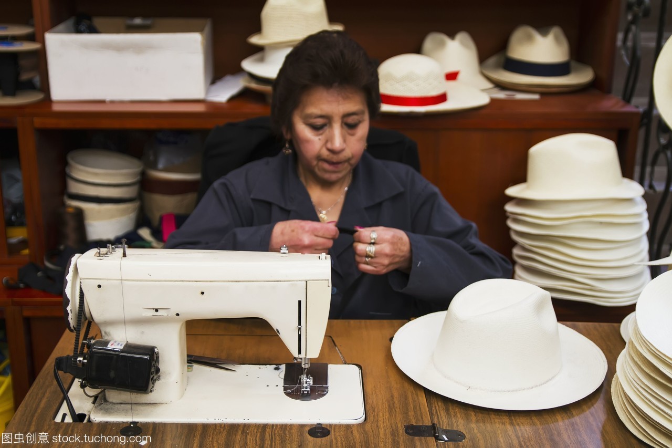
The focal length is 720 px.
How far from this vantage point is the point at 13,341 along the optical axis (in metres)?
2.51

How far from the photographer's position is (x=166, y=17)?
9.71 feet

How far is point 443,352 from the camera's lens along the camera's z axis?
1419mm

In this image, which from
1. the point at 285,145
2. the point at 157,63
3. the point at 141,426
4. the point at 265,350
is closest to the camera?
the point at 141,426

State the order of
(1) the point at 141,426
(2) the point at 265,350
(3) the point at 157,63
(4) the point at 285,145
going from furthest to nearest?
1. (3) the point at 157,63
2. (4) the point at 285,145
3. (2) the point at 265,350
4. (1) the point at 141,426

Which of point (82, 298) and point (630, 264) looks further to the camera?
point (630, 264)

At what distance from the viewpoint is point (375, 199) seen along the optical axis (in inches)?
80.1

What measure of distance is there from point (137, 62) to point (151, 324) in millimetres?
1467

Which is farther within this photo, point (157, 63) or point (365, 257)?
point (157, 63)

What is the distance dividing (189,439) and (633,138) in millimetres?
1979

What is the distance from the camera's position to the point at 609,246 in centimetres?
223

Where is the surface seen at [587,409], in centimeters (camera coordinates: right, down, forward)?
(47, 35, 134)

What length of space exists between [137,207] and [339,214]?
3.58ft

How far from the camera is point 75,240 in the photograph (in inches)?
103

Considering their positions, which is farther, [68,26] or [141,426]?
[68,26]

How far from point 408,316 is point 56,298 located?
4.09ft

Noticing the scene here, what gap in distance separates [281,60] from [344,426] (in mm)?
1651

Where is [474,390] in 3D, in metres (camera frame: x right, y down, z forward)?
(0.26, 0.32, 1.36)

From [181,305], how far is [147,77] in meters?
1.47

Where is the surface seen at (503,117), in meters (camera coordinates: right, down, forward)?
(0.59, -0.38, 2.54)

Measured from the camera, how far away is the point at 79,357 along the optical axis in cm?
130

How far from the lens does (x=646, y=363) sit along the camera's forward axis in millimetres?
1229

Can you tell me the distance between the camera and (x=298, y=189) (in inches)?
79.9
